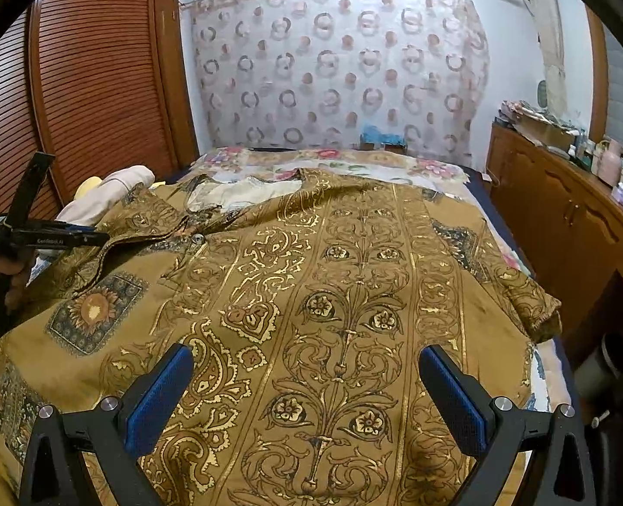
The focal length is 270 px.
Between the spot at <306, 316> and the spot at <293, 129>, the more distant from the lens is the spot at <293, 129>.
Between the spot at <369, 67> and the spot at <470, 248>, the more distant from the lens is the spot at <369, 67>.
Between the spot at <206, 400> and the spot at <350, 86>, the more distant from the lens is the spot at <350, 86>.
distance from the spot at <369, 67> to the spot at <322, 50> is roughly 0.3 metres
The camera is separated from the spot at <322, 50> by 1.5 metres.
The estimated distance from the spot at <206, 400> to the spot at <470, 248> is 0.2 metres.
Straight-line distance, the spot at <306, 316> to the spot at <350, 86>: 2.0 metres.
